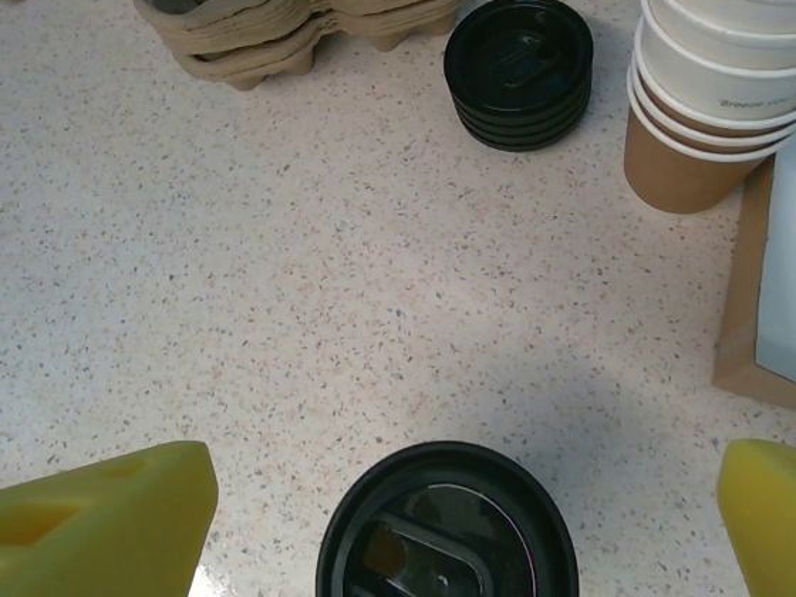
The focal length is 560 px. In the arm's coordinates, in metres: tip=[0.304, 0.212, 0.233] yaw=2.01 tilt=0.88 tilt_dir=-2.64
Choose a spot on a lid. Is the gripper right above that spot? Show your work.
Lid: at (447, 519)
Where the gripper would land: (489, 488)
Gap right in the picture: about -0.015 m
Gap up in the picture: about -0.010 m
Picture right, in the arm's axes = (cos(yaw), sin(yaw)) = (cos(2.01), sin(2.01)) = (-0.425, 0.905)
Picture up, in the arm's axes = (-sin(yaw), cos(yaw)) = (-0.905, -0.425)
Move = gap right * picture right + gap up * picture up = -0.015 * (-0.425, 0.905) + (-0.010) * (-0.905, -0.425) = (0.015, -0.009) m
Target = tip + move = (0.304, 0.212) + (0.015, -0.009) = (0.319, 0.203) m
Length of the move = sqrt(0.015^2 + (-0.009)^2) = 0.017 m
Lined up (within 0.02 m)? 0.017 < 0.02, so yes
